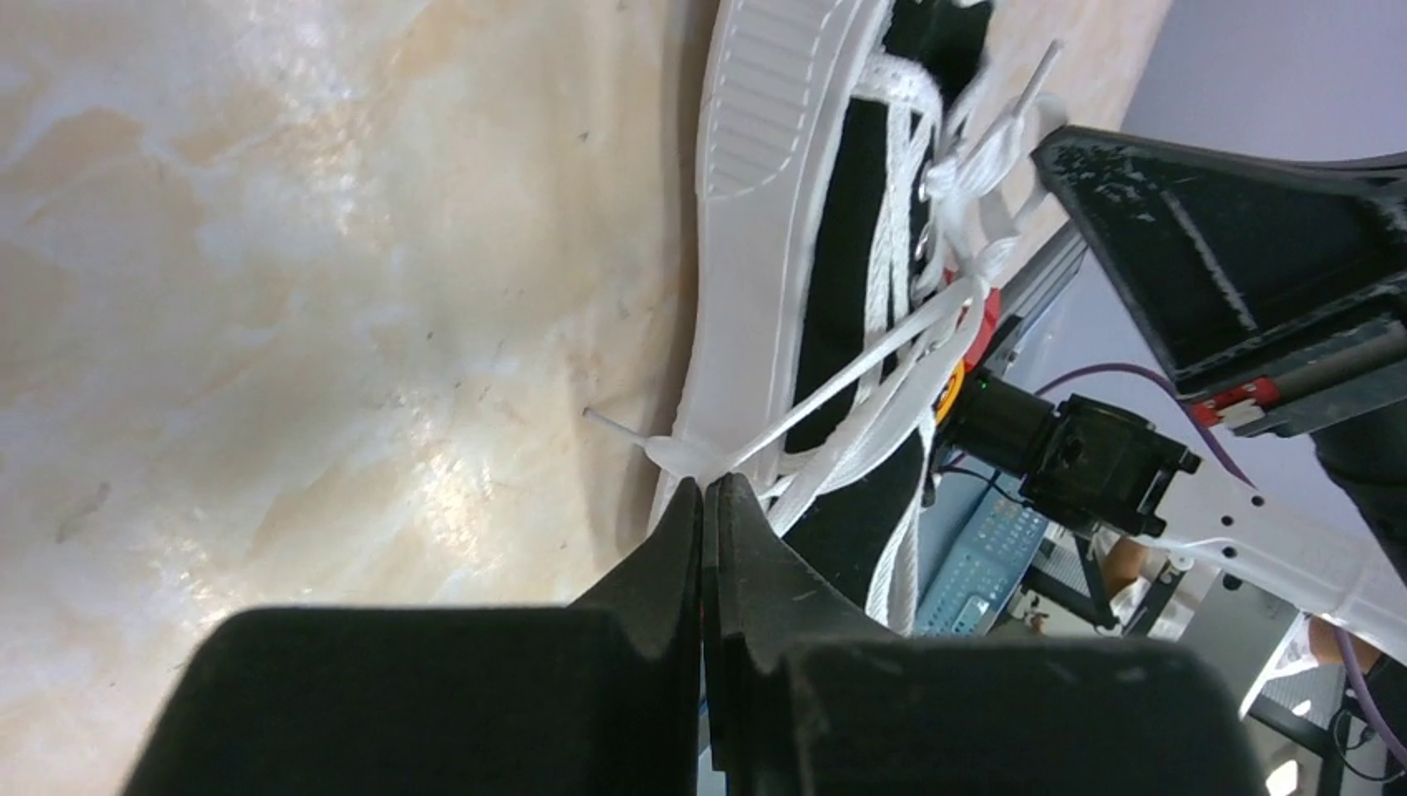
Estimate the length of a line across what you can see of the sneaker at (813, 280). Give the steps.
Real span ~ 7.8 cm
Edges: (700, 248), (978, 327)
Span in the image = sqrt((978 - 700)**2 + (327 - 248)**2) = 289 px
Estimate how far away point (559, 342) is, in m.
0.173
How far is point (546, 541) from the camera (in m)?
0.208
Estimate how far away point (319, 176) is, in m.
0.111
